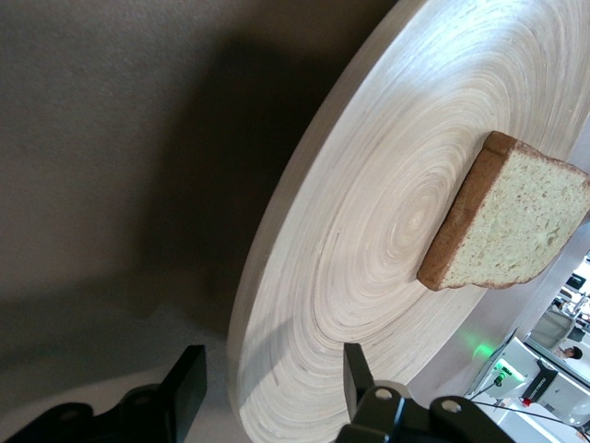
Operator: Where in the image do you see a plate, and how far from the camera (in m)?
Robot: [369, 231], 0.19 m
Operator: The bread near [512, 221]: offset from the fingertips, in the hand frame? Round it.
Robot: Approximately 0.17 m to the right, 0.06 m up and 0.10 m forward.
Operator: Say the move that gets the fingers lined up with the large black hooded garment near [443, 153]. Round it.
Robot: This image doesn't seem to have a large black hooded garment in it.
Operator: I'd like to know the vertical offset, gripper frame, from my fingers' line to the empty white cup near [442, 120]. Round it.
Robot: I can't spot any empty white cup.
